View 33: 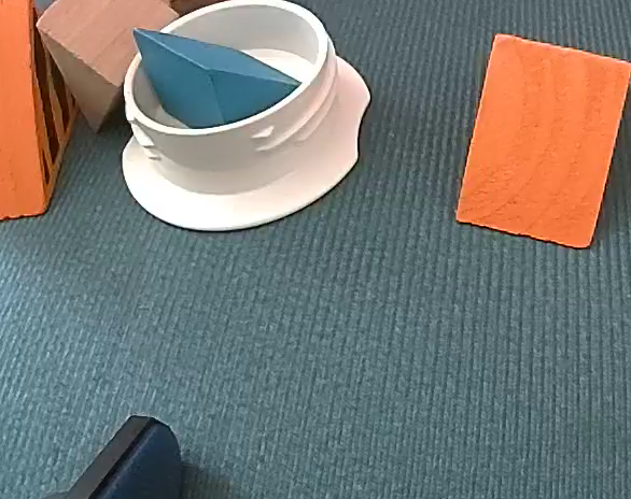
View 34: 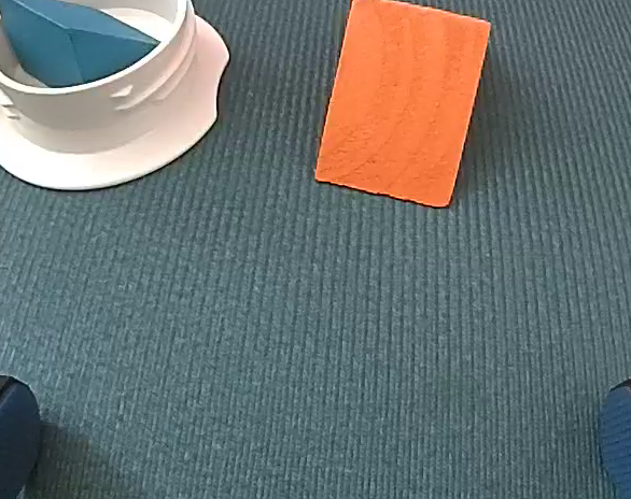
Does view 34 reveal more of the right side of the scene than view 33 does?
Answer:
yes
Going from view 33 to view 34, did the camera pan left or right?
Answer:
right
